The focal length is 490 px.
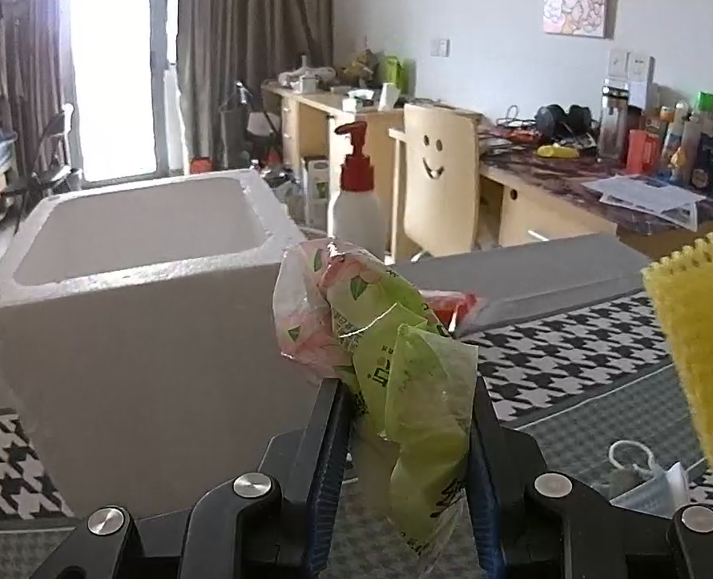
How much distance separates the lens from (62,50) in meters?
2.819

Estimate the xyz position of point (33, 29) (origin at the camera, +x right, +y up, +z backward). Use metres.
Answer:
(-2.343, 1.774, -2.573)

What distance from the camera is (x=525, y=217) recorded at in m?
1.031

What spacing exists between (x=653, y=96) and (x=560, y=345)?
1.125m

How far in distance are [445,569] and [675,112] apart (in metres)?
1.299

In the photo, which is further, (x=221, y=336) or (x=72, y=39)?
(x=72, y=39)

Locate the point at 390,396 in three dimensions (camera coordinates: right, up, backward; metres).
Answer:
(0.007, -0.021, -0.096)

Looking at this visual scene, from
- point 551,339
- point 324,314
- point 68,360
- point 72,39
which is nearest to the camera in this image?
point 324,314

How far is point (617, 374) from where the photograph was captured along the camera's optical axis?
40.0 cm

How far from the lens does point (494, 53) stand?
1.811 metres

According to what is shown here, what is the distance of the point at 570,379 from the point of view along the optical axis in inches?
15.69

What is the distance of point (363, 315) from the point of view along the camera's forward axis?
117 mm

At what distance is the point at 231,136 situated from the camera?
3.133 meters

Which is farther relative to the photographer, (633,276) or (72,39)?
(72,39)

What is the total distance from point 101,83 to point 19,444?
12.151ft

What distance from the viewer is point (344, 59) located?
10.810 ft

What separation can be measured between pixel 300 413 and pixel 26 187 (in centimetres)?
283.3

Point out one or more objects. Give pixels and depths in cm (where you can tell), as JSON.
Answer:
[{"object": "pump bottle", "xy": [357, 196], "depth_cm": 37.3}, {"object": "face mask", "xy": [646, 484]}, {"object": "open white foam box", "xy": [149, 300], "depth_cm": 20.8}]
